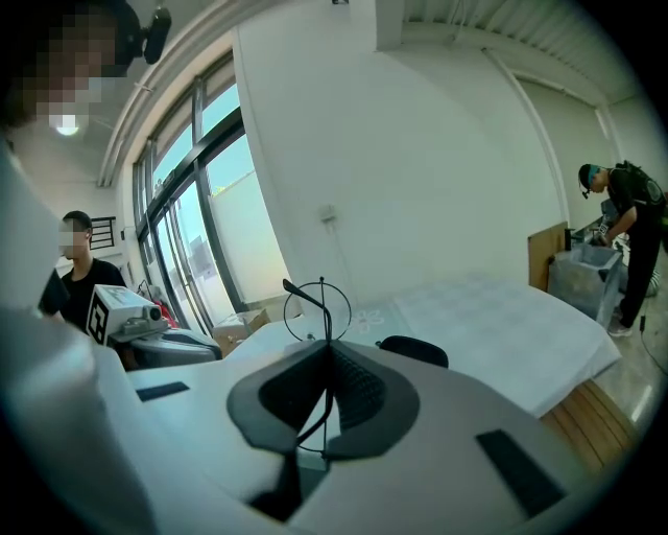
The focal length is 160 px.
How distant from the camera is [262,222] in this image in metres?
1.31

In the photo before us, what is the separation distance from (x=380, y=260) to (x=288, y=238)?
578mm

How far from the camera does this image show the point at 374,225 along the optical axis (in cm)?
85.0

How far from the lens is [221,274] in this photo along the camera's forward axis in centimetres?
148.1

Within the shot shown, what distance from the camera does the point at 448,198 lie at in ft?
2.40

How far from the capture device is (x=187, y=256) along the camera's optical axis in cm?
165.5

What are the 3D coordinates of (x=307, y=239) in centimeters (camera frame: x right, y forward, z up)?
(-15.8, 95.0, 15.0)

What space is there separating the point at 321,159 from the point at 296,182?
206mm

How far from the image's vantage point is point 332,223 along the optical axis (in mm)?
899

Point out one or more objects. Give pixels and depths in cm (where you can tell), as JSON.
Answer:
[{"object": "case", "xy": [412, 351], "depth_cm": 30.8}, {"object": "glasses", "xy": [302, 294]}]

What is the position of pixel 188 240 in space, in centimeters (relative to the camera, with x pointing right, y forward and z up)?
(-187.4, 160.3, 30.4)

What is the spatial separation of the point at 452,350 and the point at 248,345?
0.76 m

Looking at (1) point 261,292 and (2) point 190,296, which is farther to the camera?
(2) point 190,296

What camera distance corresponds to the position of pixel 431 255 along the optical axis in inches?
32.04

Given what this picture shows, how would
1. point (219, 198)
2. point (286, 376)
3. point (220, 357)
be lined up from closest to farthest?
point (286, 376) → point (220, 357) → point (219, 198)

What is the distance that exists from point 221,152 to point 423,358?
2.29m

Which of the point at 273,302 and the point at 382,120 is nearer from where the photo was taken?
the point at 382,120

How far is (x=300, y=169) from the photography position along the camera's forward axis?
2.878ft
